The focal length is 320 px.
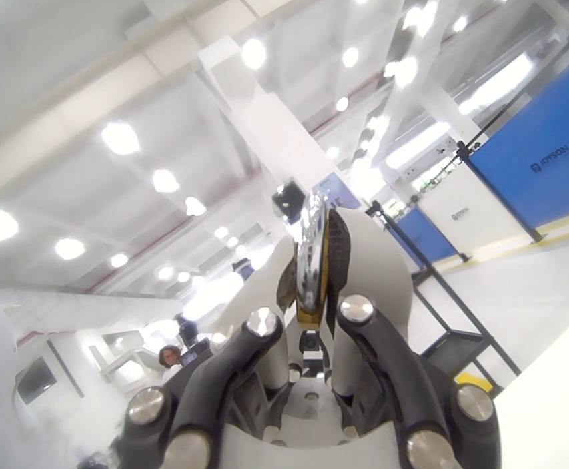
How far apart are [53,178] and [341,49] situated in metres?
4.109

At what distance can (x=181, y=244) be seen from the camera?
6.480 m

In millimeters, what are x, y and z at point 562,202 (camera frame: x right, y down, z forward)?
(2233, -265, 2277)

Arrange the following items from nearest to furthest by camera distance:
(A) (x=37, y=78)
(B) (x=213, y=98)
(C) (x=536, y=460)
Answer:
(C) (x=536, y=460) → (A) (x=37, y=78) → (B) (x=213, y=98)

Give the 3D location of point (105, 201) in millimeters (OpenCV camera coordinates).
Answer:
(-2485, -461, 4750)

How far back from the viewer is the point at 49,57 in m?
3.032

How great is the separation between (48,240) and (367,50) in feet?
17.682

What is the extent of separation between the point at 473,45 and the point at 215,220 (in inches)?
235.85

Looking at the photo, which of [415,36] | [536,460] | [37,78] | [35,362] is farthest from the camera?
[35,362]

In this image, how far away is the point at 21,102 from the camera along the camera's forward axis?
319.6 centimetres

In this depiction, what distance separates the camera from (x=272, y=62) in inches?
164.62

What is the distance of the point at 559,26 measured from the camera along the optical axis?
16.024 ft

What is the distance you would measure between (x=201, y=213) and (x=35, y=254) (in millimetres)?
2516

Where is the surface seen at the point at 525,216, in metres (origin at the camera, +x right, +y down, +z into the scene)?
(2.241, -0.168, 2.696)

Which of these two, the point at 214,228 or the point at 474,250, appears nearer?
the point at 474,250

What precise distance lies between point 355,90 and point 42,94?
4562 mm

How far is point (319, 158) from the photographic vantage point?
3.731m

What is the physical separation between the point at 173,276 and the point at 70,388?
254.3cm

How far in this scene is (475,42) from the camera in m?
5.542

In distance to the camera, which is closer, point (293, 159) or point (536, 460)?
point (536, 460)

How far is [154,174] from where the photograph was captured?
4845 mm

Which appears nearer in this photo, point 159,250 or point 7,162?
point 7,162

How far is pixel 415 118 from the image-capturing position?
6.285 m
